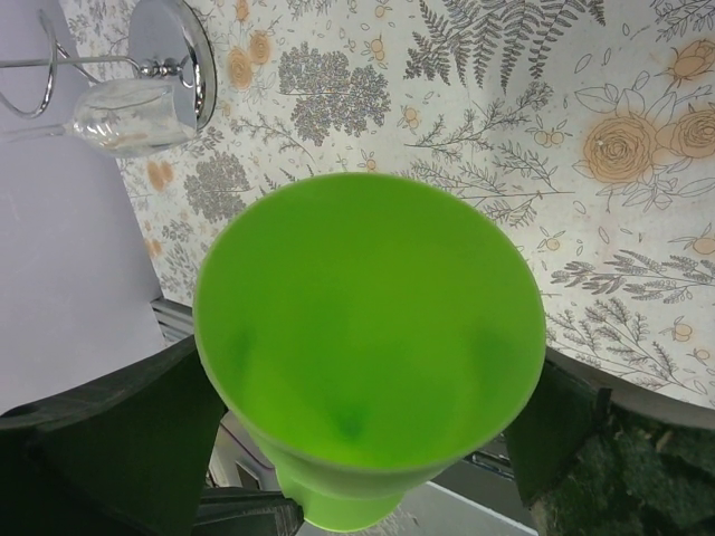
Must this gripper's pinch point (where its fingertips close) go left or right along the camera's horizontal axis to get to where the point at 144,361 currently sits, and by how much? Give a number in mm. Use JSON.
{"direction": "left", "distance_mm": 51}

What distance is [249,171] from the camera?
50.9 cm

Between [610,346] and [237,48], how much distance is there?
1.443ft

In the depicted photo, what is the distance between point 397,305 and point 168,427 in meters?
0.082

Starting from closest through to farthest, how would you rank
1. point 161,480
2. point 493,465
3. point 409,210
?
1. point 161,480
2. point 409,210
3. point 493,465

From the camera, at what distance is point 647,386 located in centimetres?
31.8

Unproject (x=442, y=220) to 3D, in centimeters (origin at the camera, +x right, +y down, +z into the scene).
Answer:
(2.5, -1.6, 13.2)

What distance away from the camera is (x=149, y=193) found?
0.690 metres

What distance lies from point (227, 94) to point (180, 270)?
0.350 m

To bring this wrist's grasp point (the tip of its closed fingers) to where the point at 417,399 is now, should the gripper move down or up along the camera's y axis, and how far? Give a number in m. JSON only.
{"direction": "down", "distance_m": 0.026}

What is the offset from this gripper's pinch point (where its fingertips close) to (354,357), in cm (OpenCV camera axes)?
(-0.2, 1.3, 1.2)

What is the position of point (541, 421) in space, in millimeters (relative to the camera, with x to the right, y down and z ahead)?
(42, 35, 102)

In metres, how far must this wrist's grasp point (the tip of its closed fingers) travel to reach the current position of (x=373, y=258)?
0.024

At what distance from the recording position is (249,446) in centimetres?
80.1

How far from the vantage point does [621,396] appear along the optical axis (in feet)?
0.261

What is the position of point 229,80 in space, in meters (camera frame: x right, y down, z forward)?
(-0.143, -0.208, 0.470)

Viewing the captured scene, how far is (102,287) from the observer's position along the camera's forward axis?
0.795 metres

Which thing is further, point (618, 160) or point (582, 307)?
point (582, 307)

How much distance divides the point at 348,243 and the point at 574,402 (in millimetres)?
82

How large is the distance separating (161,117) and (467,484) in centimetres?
49.8

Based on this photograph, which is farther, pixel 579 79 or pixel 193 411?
pixel 579 79

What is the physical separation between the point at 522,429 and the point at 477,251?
0.050 m

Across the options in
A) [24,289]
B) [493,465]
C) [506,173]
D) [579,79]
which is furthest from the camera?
[24,289]

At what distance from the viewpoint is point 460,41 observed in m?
0.306

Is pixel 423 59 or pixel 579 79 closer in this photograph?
pixel 579 79

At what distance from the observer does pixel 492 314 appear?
0.131m

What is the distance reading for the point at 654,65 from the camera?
0.245 meters
